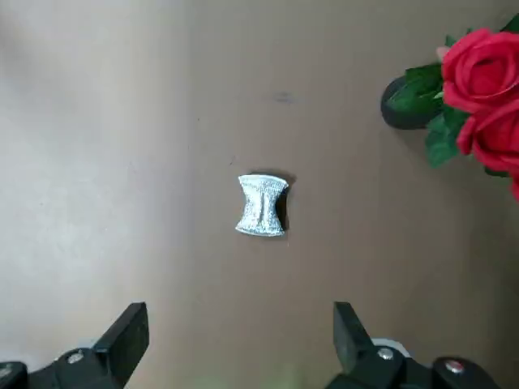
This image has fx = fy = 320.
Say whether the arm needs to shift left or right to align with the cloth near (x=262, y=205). right
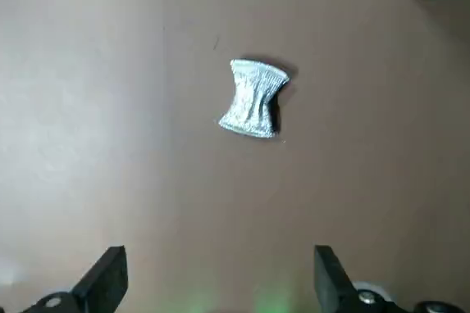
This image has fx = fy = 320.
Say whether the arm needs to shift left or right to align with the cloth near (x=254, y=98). right
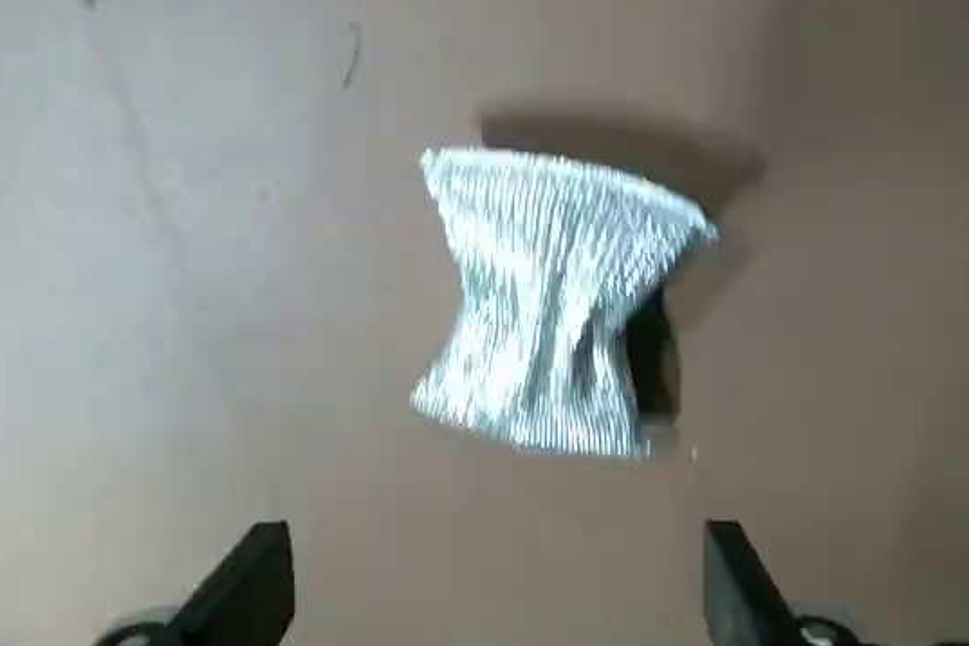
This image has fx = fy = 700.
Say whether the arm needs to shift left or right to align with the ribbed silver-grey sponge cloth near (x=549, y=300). right
